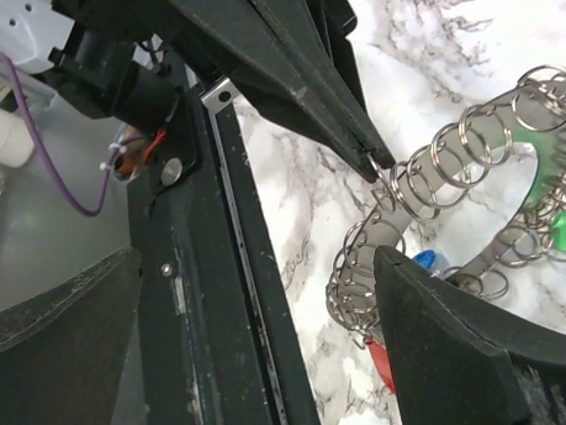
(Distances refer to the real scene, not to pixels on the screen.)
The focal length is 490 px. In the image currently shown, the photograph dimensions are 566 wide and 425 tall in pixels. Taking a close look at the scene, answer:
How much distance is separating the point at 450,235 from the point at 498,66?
4.55 inches

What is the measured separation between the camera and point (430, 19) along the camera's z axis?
0.356 m

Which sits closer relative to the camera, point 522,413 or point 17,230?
point 522,413

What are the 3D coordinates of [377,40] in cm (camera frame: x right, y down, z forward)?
(7.6, -13.7, 38.2)

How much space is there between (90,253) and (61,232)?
0.297ft

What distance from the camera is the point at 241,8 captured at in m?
0.159

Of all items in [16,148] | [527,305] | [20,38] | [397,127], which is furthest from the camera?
[16,148]

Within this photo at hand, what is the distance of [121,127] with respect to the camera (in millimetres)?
594

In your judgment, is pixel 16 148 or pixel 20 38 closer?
pixel 20 38

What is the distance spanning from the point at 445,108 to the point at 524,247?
0.110 metres

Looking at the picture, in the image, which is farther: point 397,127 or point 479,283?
point 397,127

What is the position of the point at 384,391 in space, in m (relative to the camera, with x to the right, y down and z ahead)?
(0.060, 0.106, 0.293)

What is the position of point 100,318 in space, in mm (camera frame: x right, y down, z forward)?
(-43, 25, 115)

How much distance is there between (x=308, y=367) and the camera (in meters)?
0.330

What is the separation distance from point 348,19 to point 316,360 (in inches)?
8.55

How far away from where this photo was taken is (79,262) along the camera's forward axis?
1.821ft

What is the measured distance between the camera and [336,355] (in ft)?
1.051

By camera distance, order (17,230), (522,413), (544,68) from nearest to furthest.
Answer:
(522,413) → (544,68) → (17,230)

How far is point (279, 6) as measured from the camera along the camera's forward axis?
159mm

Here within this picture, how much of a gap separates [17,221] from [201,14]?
65.3 centimetres

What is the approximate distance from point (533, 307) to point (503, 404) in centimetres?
21.7

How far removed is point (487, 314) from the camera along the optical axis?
0.091 metres

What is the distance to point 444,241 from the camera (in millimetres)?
298
